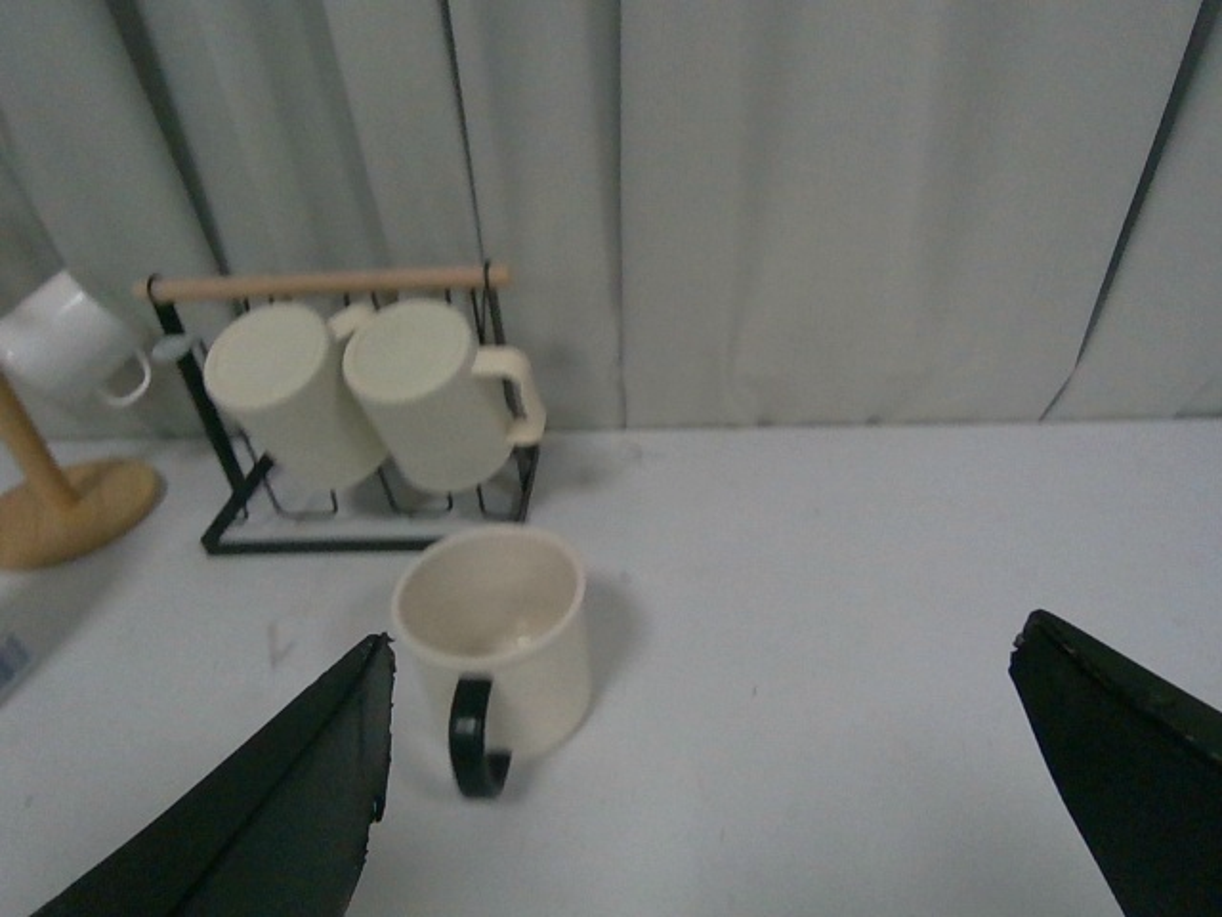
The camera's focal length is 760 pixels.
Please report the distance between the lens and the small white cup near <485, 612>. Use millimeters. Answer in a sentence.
Its depth is about 439 millimeters.
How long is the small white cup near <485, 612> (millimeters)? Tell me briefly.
Best guess, 120 millimeters.
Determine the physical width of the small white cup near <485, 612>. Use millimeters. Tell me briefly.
81 millimeters, roughly.
